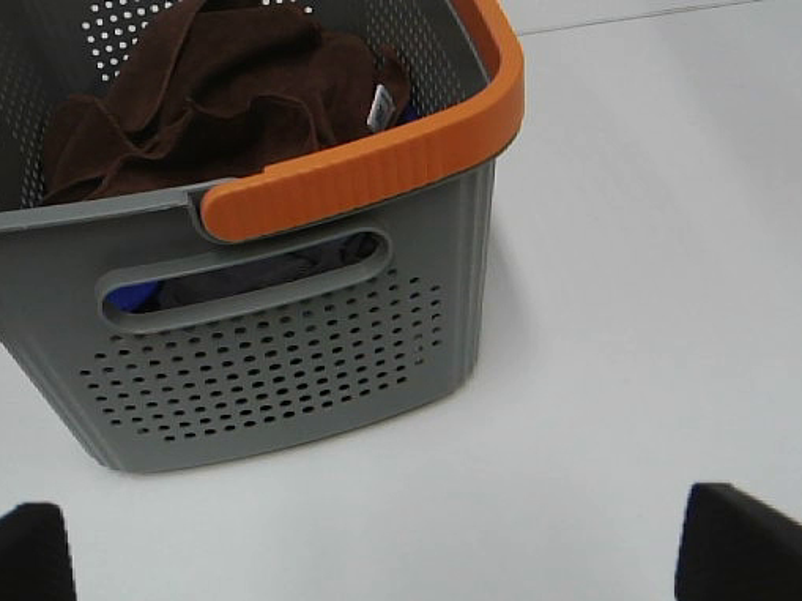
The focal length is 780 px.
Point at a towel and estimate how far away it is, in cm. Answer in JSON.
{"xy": [224, 93], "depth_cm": 56.2}
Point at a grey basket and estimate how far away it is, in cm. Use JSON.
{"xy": [356, 166], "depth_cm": 28.4}
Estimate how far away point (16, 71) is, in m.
0.507
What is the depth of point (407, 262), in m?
0.343
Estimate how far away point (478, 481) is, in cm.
41.0
